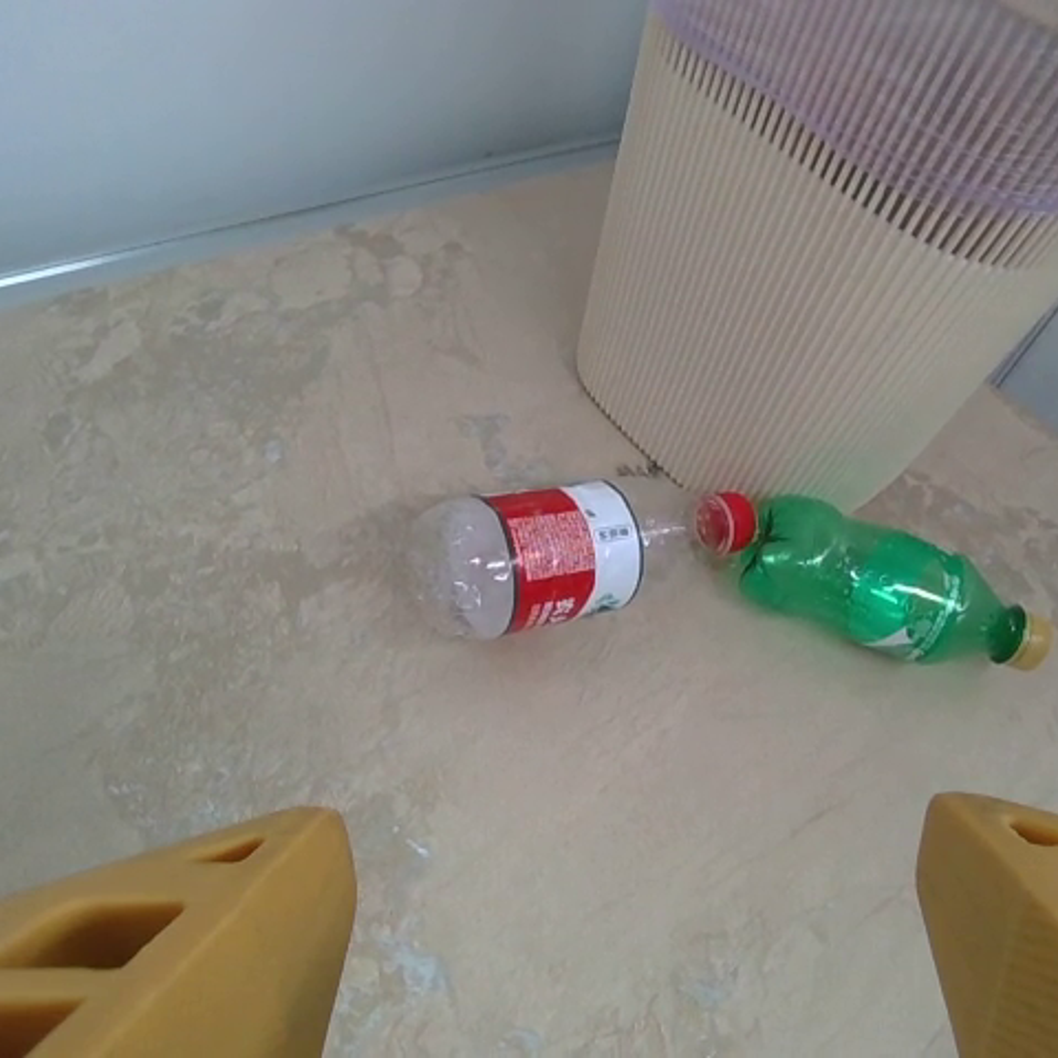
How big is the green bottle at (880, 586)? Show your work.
Real size ≈ 19.0 cm
Edge pixels: (699, 515), (1045, 652)
Size in pixels = √((1045 - 699)² + (652 - 515)²) = 372 px
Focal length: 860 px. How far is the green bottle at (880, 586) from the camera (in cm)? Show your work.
Depth = focal length × real size / size in pixels = 860 × 19.0 / 372 = 43.9 cm
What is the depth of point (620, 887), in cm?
34.4
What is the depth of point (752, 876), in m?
0.362
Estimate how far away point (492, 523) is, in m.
0.353
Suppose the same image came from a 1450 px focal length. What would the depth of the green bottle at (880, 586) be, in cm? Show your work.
Depth = focal length × real size / size in pixels = 1450 × 19.0 / 372 = 74.1 cm
